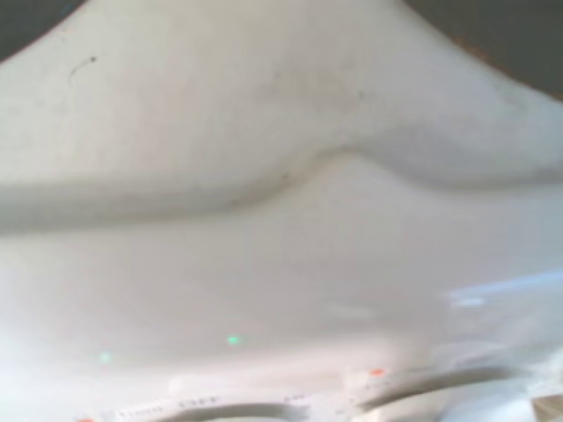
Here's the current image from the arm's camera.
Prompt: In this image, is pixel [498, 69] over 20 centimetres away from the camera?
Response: nope

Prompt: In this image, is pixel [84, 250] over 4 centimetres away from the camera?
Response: yep

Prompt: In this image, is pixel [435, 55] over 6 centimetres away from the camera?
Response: yep

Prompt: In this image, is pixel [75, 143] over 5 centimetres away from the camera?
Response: yep

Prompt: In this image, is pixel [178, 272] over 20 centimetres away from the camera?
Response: nope

